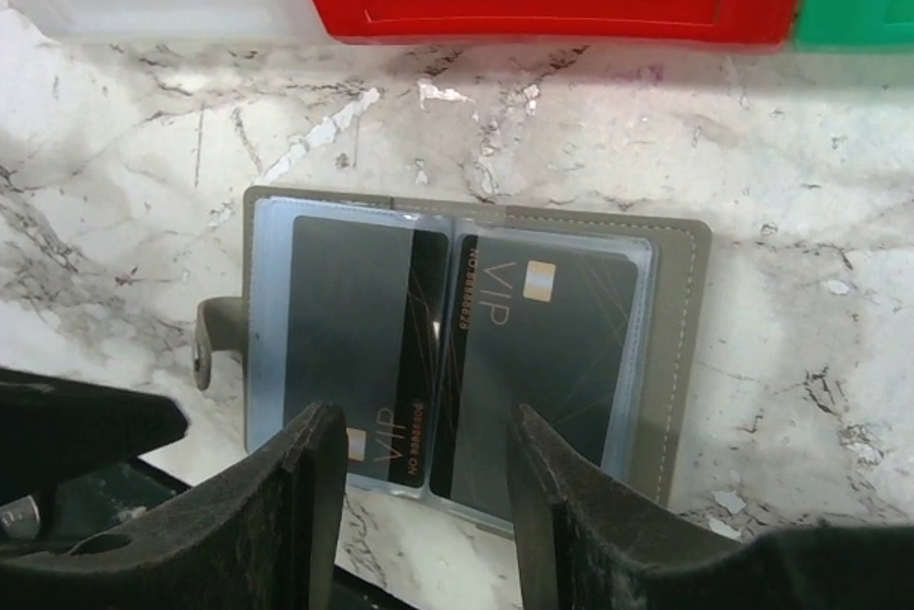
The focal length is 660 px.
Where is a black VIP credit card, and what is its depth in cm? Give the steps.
Location: (542, 303)
Opposite edges: (445, 369), (613, 394)
Size in pixels = sqrt((613 - 445)^2 + (394 - 369)^2) = 170 px
Actual size ≈ 5.2 cm
Depth = focal length * actual size / size in pixels = 660 * 5.2 / 170 = 20.2 cm
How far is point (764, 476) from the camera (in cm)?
18.6
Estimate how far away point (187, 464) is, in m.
0.275
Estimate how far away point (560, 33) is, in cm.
16.2
